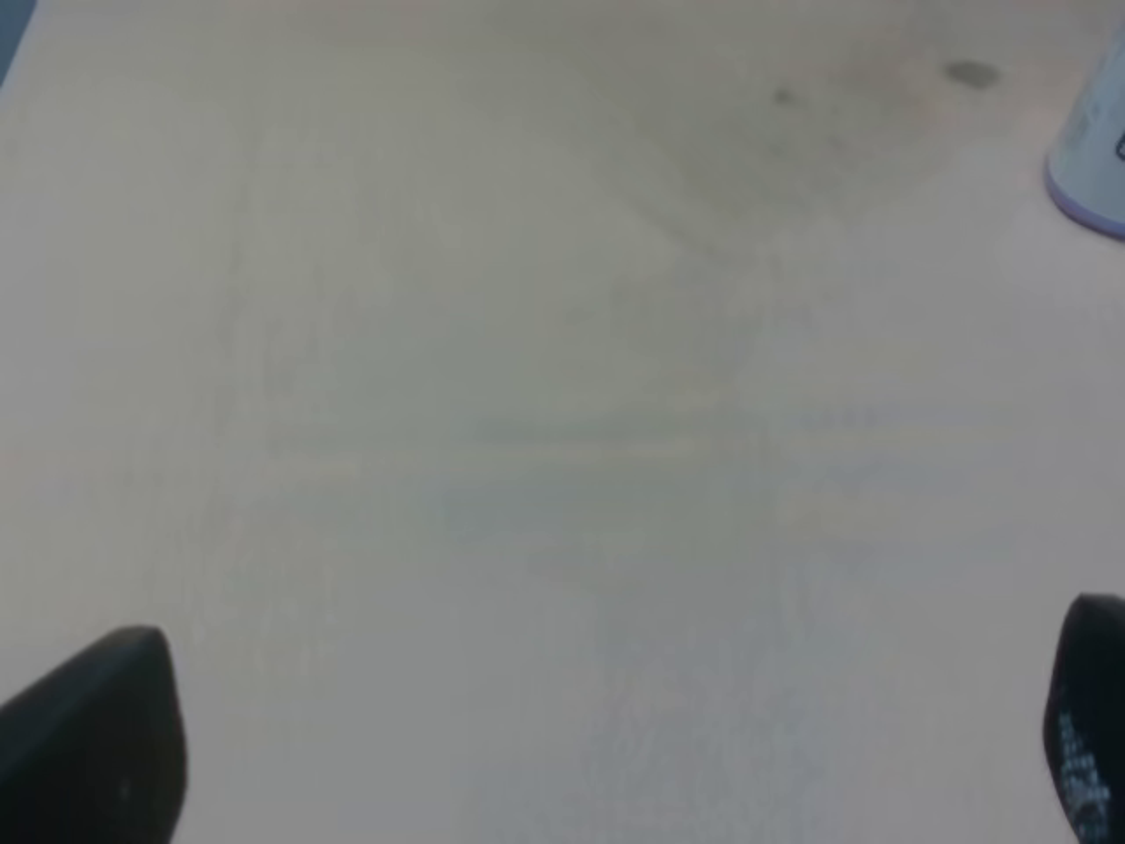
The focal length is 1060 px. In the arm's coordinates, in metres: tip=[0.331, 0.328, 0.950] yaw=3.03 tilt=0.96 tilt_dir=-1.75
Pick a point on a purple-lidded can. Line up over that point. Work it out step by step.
Purple-lidded can: at (1094, 159)
Spot straight below the gripper: below the image
Gap right in the image ≈ 0.227 m
Gap up in the image ≈ 0.279 m
Image right, in the arm's axes = (cos(yaw), sin(yaw)) = (cos(3.03), sin(3.03)) = (-0.994, 0.111)
Image up, in the arm's axes = (-sin(yaw), cos(yaw)) = (-0.111, -0.994)
Move = gap right * image right + gap up * image up = 0.227 * (-0.994, 0.111) + 0.279 * (-0.111, -0.994) = (-0.257, -0.252) m
New position = tip + move = (0.331, 0.328) + (-0.257, -0.252) = (0.074, 0.076) m
Length of the move = sqrt((-0.257)^2 + (-0.252)^2) = 0.360 m
Lined up already (within 0.02 m)? 0.360 >= 0.02, so no
